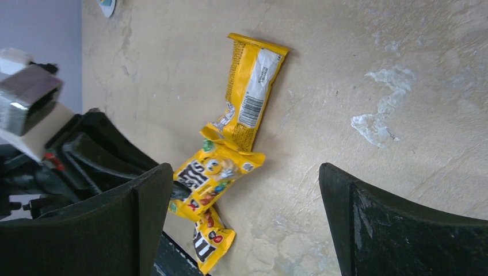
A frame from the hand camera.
depth at the small yellow packet seen at (219, 164): 0.23 m.
